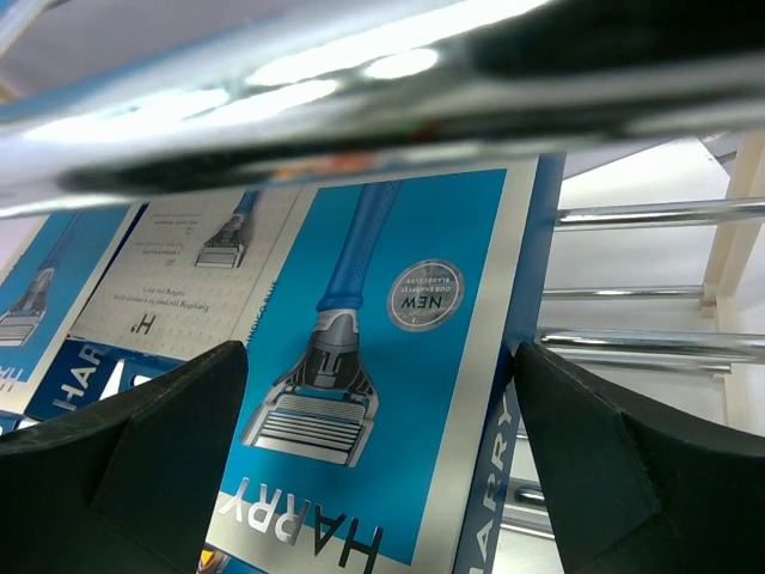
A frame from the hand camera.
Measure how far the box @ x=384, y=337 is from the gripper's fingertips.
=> 16 mm
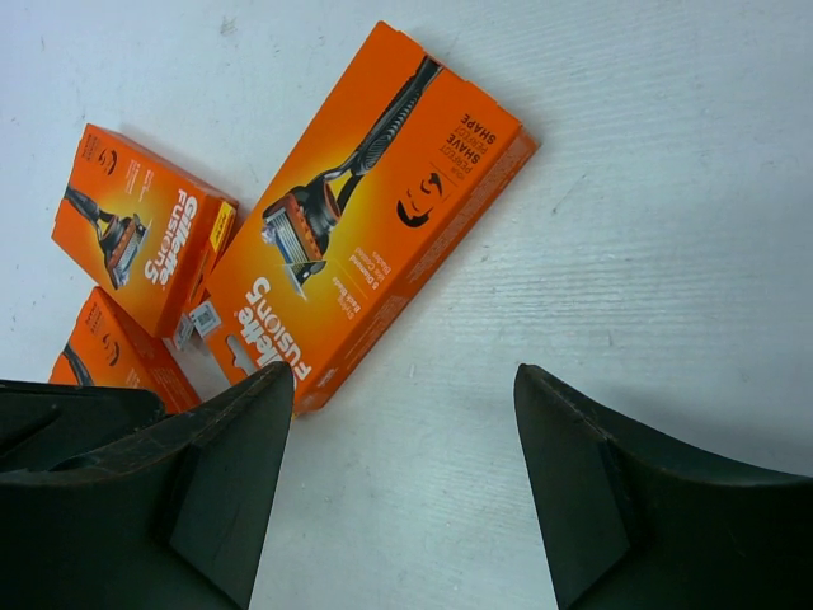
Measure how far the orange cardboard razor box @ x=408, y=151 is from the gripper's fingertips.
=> 115 mm
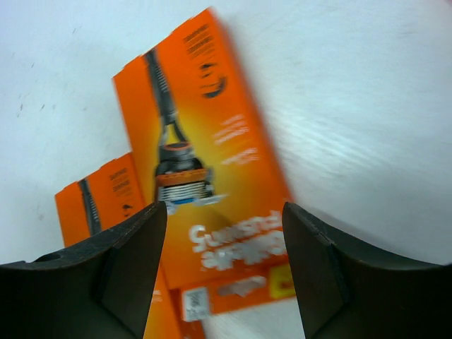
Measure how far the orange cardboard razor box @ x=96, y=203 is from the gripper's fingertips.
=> 131 mm
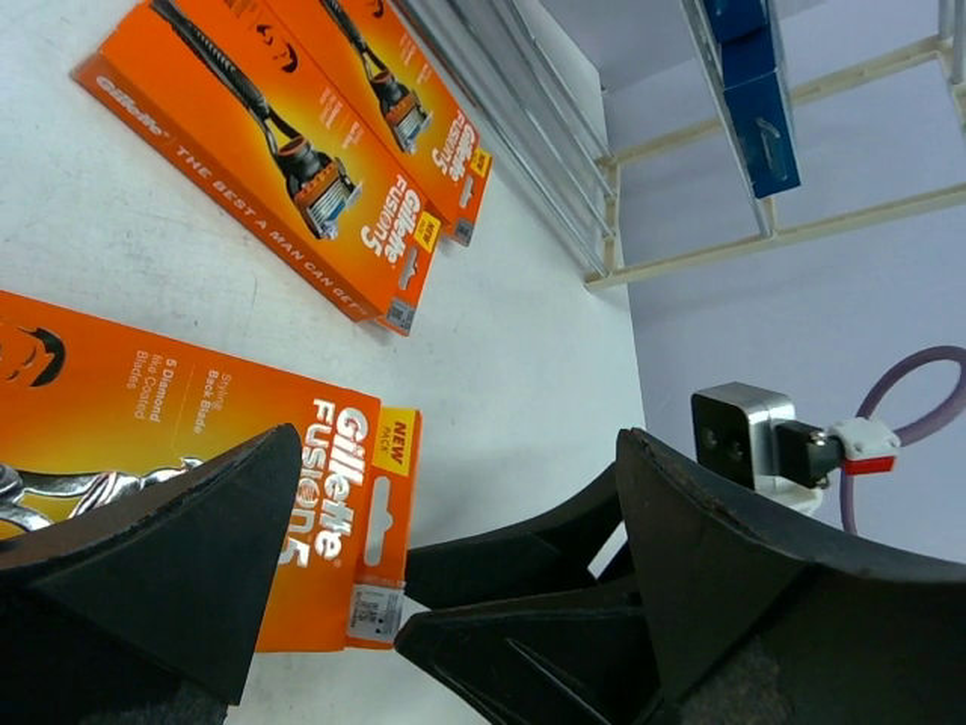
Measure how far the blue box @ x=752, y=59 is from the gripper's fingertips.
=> 382 mm
